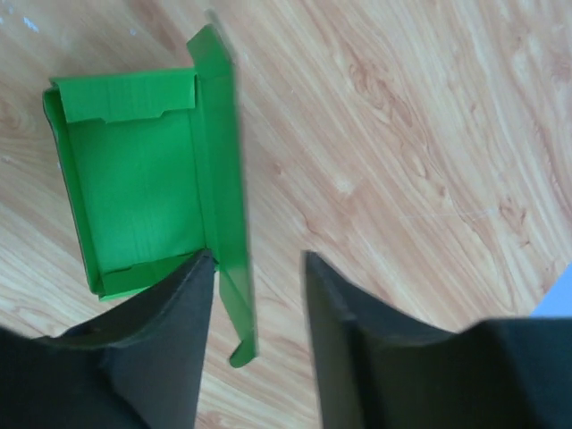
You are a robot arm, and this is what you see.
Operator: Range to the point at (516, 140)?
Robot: ~41 cm.
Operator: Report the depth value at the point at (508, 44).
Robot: ~37 cm.
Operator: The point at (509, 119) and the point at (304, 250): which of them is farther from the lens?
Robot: The point at (509, 119).
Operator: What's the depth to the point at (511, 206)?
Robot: ~44 cm.
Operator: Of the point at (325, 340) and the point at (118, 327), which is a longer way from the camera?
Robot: The point at (325, 340).
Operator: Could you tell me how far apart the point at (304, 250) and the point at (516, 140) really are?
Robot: ~27 cm.
